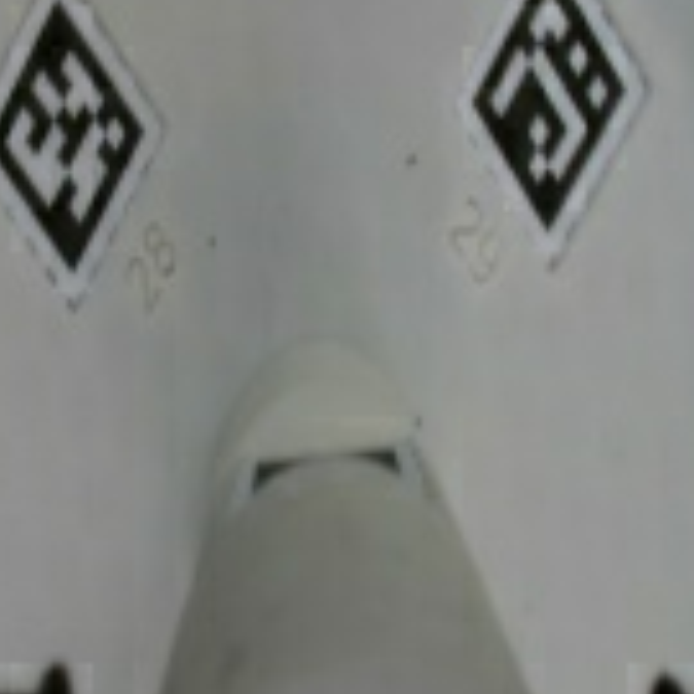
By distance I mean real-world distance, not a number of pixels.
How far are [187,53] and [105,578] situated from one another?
0.180 feet

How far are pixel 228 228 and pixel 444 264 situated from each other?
0.127 ft

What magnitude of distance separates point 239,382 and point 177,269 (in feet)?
0.052

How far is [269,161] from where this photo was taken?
0.142 m

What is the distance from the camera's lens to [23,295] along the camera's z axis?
14.0 centimetres

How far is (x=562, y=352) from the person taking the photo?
0.488ft

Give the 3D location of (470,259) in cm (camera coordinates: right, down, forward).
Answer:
(2.2, -0.9, 14.7)

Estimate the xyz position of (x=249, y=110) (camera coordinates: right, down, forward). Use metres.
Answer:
(-0.017, -0.023, 0.141)

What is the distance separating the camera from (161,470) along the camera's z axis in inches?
5.68

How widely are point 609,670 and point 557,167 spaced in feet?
0.174

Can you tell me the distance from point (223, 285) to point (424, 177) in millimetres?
37

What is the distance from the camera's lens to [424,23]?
143 millimetres

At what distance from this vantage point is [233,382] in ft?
0.473

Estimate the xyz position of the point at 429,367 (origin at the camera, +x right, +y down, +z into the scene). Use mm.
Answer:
(15, 2, 147)

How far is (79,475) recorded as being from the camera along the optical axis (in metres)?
0.143

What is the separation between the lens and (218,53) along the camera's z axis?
0.459ft

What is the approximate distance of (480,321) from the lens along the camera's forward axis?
0.484 feet

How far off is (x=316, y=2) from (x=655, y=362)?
7.1cm
